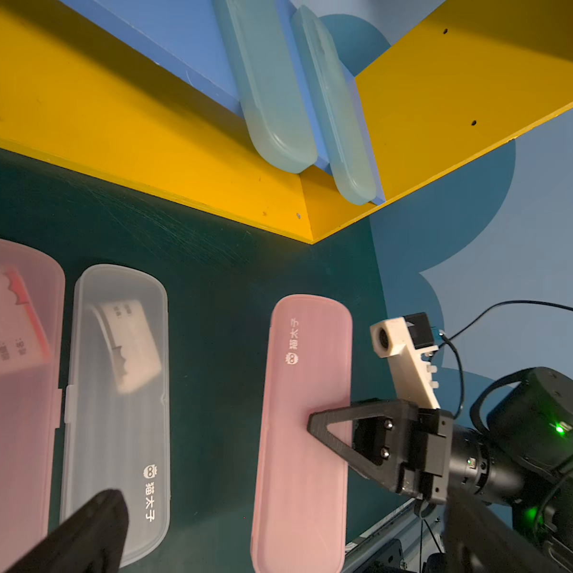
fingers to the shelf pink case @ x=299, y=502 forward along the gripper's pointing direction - 4.1 in
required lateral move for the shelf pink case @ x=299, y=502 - right
